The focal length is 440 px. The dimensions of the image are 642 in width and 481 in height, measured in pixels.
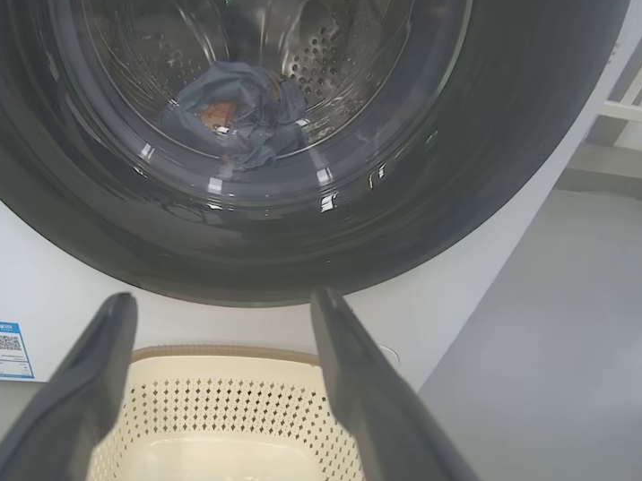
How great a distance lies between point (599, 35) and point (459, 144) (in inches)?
4.28

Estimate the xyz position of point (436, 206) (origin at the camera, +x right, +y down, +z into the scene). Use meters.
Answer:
(0.093, -0.028, 0.382)

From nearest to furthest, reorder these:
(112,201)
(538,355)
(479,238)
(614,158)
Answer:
1. (112,201)
2. (479,238)
3. (538,355)
4. (614,158)

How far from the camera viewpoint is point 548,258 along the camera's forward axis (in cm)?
102.6

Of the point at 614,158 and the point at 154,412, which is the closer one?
the point at 154,412

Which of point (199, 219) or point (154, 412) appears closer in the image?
point (199, 219)

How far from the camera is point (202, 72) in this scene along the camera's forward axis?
38.9cm

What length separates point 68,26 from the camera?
28.3 centimetres

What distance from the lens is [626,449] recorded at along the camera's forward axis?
67.2 cm

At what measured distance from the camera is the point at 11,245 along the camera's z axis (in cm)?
36.1

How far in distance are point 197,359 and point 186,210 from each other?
187mm

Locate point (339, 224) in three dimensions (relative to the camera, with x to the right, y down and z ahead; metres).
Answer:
(0.015, -0.014, 0.383)

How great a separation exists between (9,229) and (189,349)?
0.708 ft

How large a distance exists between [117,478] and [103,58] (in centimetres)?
42.4

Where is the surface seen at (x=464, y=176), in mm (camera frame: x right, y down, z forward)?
(112, -51, 372)

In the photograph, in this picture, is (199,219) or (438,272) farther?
(438,272)

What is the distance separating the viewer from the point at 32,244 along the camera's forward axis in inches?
14.37

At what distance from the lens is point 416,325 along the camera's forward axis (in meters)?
0.53

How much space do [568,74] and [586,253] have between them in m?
0.86

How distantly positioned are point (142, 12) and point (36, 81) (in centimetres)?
10.8

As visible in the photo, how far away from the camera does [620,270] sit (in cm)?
105.0

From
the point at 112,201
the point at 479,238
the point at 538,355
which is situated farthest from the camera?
the point at 538,355

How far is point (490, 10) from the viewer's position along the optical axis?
31.2cm
